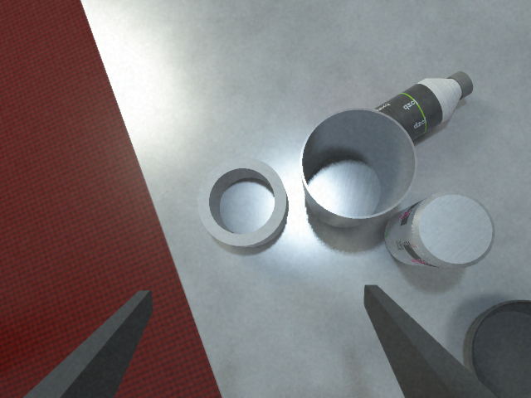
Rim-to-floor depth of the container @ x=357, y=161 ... 5.1 inches
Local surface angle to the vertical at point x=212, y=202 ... 1 degree
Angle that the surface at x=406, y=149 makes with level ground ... 90 degrees
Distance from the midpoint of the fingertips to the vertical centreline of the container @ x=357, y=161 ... 4.7 inches
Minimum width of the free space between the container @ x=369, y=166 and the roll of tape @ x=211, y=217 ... 0.8 inches
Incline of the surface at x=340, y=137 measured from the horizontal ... 89 degrees
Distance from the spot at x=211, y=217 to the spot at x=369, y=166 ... 7.9 inches
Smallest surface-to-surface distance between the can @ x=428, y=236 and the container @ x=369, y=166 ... 0.6 inches
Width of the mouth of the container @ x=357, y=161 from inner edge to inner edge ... 3.8 inches
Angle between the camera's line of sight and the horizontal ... 78 degrees
